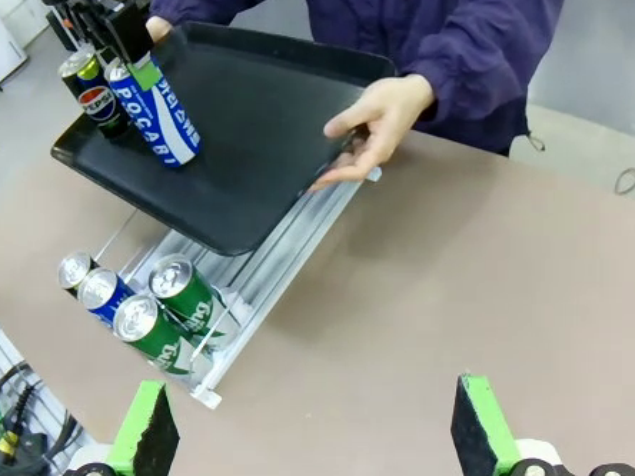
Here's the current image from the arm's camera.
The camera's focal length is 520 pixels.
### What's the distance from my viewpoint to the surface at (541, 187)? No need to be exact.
0.6 m.

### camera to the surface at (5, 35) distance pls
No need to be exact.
3.2 m.

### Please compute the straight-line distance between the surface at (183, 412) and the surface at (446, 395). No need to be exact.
0.3 m.

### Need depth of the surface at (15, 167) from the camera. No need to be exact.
2.6 m.

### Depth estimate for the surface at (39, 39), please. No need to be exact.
3.6 m.

